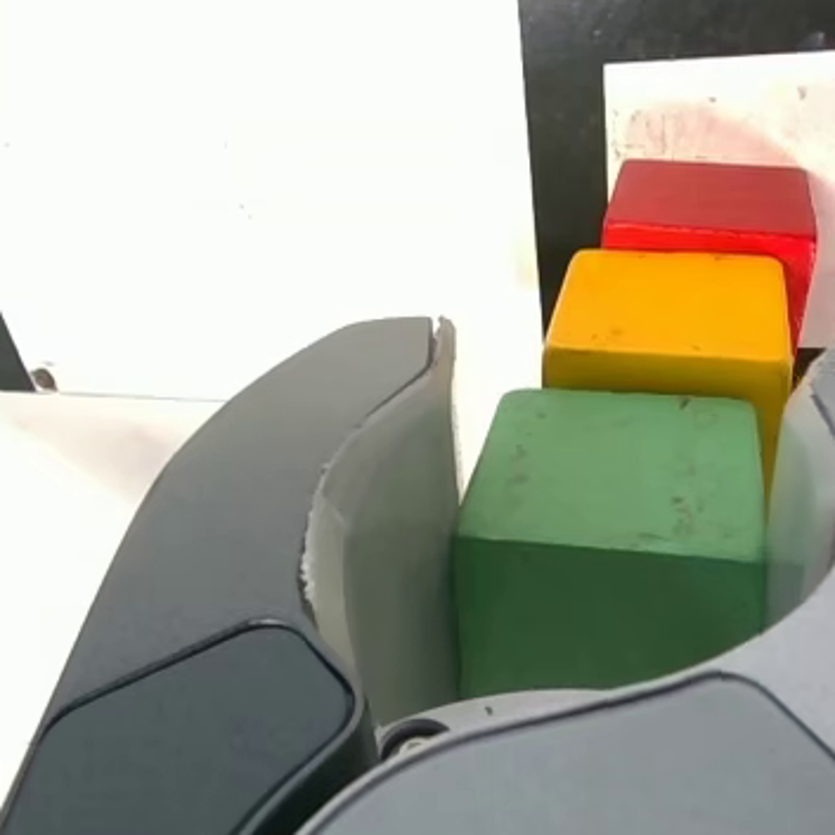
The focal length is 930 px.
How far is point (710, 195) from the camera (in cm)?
19.1
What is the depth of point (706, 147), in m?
0.206
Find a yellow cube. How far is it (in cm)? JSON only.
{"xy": [642, 320], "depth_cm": 15.9}
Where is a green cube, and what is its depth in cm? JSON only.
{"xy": [611, 531], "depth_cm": 11.7}
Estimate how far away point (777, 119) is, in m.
0.199
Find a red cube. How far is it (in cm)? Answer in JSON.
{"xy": [675, 206], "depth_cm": 18.6}
